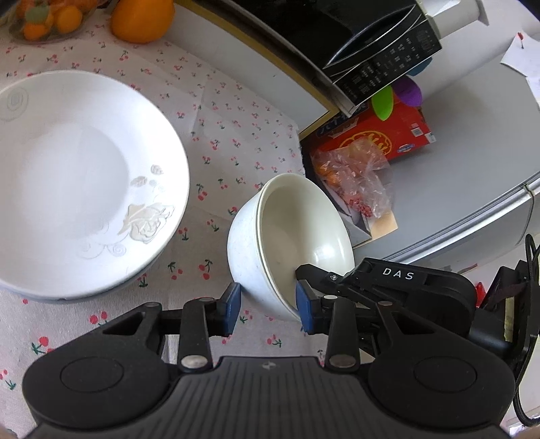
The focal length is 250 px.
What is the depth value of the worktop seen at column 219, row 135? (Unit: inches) It's about 12 inches away.
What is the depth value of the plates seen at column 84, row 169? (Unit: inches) It's about 6 inches away.
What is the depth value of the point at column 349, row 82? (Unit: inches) It's about 15 inches away.
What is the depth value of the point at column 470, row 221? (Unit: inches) It's about 21 inches away.
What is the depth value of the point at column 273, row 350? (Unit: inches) It's about 8 inches away.
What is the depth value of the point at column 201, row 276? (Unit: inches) It's about 7 inches away.
